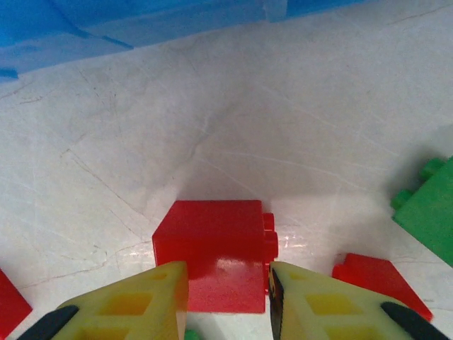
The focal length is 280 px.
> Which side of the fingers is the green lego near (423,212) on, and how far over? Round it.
Just about 7 cm right.
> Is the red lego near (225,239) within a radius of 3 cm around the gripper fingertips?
yes
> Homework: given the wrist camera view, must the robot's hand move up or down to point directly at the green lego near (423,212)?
Up, in its own frame.
